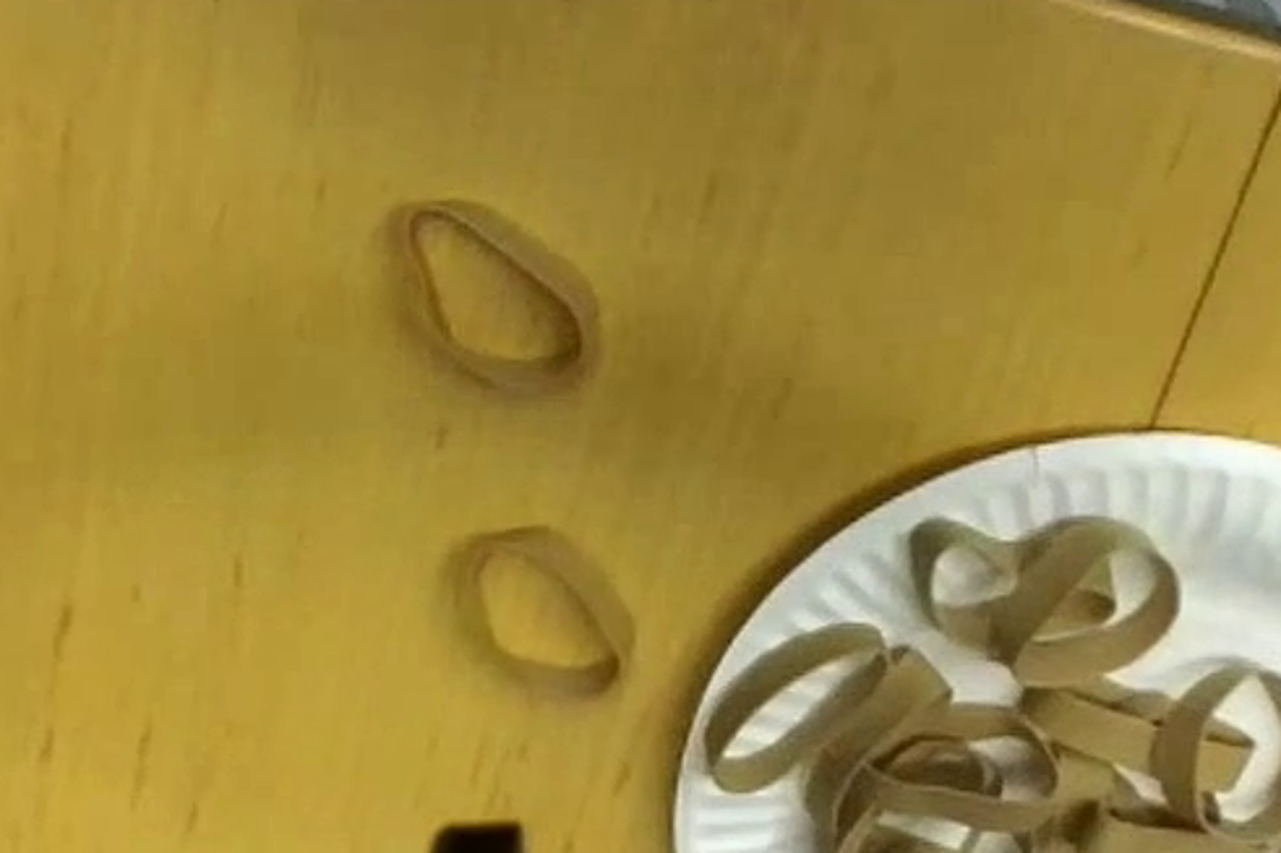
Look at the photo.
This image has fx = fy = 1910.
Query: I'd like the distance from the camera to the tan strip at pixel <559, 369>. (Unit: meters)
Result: 0.445 m
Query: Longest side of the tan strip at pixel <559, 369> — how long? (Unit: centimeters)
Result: 5.5 cm
